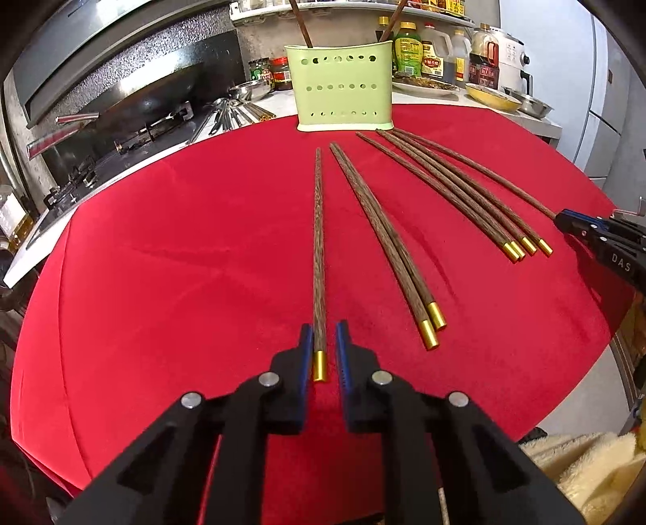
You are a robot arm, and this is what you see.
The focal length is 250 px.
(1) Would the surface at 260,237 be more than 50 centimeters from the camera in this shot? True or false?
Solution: False.
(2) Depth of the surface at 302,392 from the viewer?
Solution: ~7.1 centimeters.
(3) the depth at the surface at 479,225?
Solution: ~17.0 centimeters.
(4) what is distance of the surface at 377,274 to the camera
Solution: ~15.5 centimeters.
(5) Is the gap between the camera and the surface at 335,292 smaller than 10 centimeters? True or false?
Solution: False.
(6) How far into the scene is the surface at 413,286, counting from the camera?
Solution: ~14.2 centimeters.
